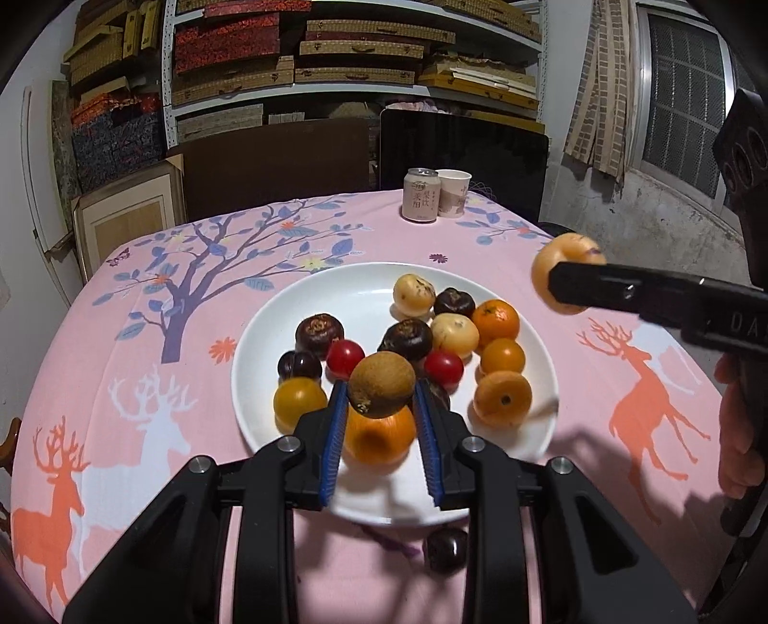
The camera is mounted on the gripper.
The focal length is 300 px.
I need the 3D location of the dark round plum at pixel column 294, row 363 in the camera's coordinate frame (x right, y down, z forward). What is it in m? (-0.061, 0.034, 0.205)
